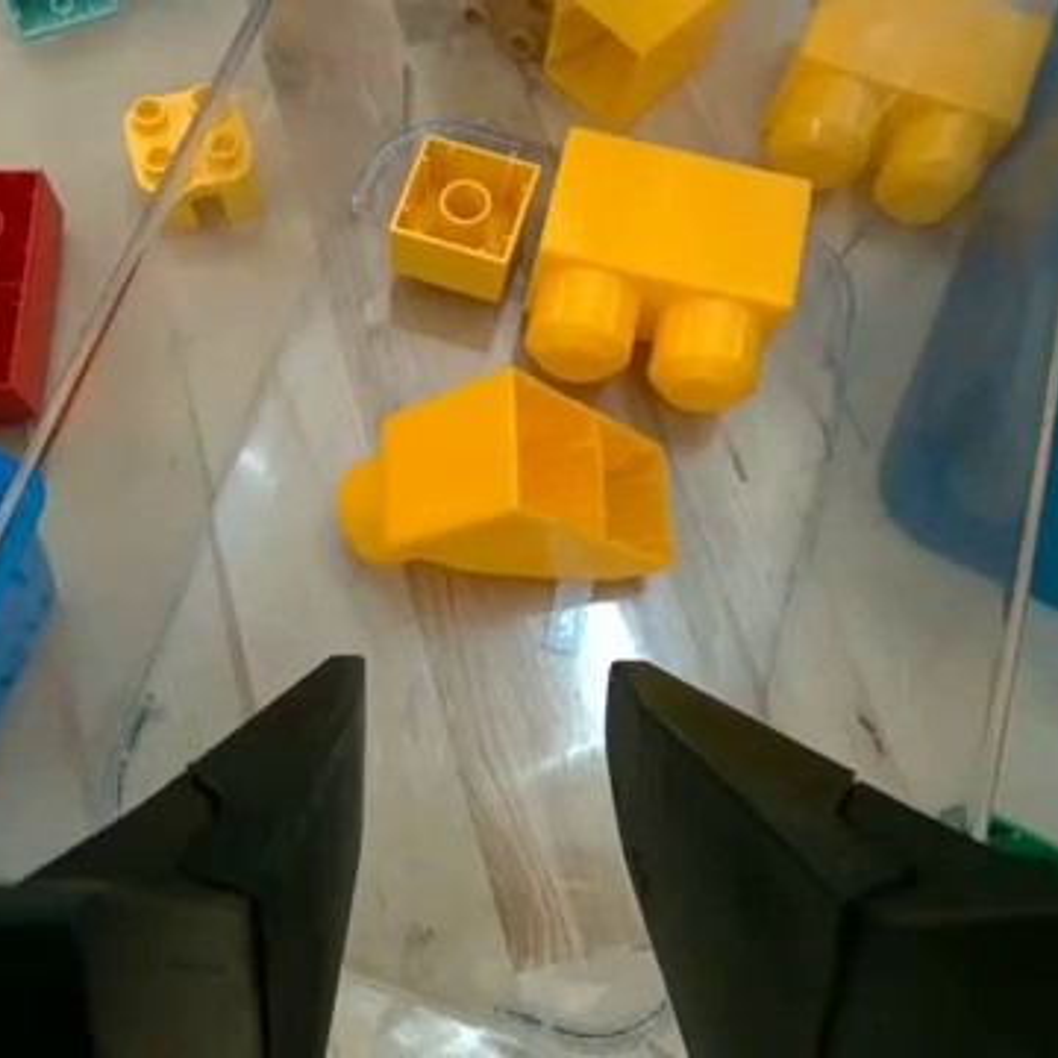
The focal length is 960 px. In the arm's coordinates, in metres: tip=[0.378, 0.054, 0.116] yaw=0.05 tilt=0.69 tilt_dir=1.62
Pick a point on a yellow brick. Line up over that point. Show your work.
Yellow brick: pixel (454, 233)
Spot straight below the gripper: (444, 788)
Error right in the picture: about 0.003 m
Error up in the picture: about 0.138 m
Picture right, in the arm's axes = (cos(yaw), sin(yaw)) = (cos(0.05), sin(0.05)) = (0.999, 0.050)
Picture up, in the arm's axes = (-sin(yaw), cos(yaw)) = (-0.050, 0.999)
Move = error right * picture right + error up * picture up = 0.003 * (0.999, 0.050) + 0.138 * (-0.050, 0.999) = (-0.004, 0.138) m
Target = tip + move = (0.378, 0.054) + (-0.004, 0.138) = (0.374, 0.192) m
Length of the move = sqrt((-0.004)^2 + 0.138^2) = 0.138 m
Lined up already (within 0.02 m)? 0.138 >= 0.02, so no
